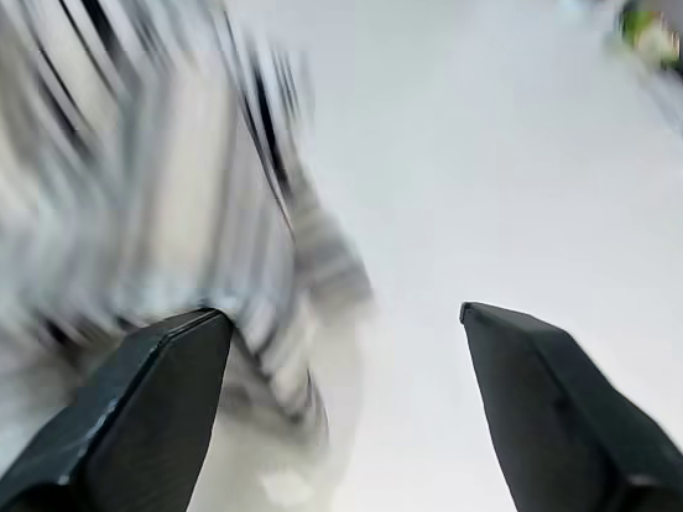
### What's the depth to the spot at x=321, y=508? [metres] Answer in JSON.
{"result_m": 0.117}

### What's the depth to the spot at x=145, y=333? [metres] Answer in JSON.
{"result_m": 0.074}

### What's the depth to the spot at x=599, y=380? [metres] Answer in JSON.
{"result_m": 0.057}

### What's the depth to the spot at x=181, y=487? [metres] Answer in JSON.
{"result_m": 0.069}

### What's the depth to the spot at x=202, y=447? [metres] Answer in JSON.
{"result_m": 0.079}

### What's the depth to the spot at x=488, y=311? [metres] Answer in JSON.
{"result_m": 0.087}

